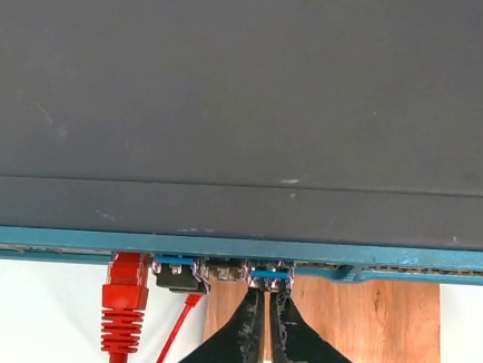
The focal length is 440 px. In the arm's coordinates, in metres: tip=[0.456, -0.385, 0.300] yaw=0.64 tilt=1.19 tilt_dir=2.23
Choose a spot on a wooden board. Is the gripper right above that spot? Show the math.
Wooden board: pixel (382, 322)
Spot straight below the gripper: (265, 296)
Gap right in the picture: about 0.085 m
Gap up in the picture: about 0.022 m, after correcting for the viewing angle (in raw pixels, the point is below the landing spot)
Picture right, in the arm's axes = (cos(yaw), sin(yaw)) = (cos(0.64), sin(0.64)) = (0.802, 0.597)
Picture up, in the arm's axes = (-sin(yaw), cos(yaw)) = (-0.597, 0.802)
Move = gap right * picture right + gap up * picture up = 0.085 * (0.802, 0.597) + 0.022 * (-0.597, 0.802) = (0.055, 0.068) m
Goal = tip + move = (0.456, -0.385) + (0.055, 0.068) = (0.511, -0.317) m
Distance to move = sqrt(0.055^2 + 0.068^2) = 0.087 m
Lined up (within 0.02 m)? 0.087 >= 0.02, so no
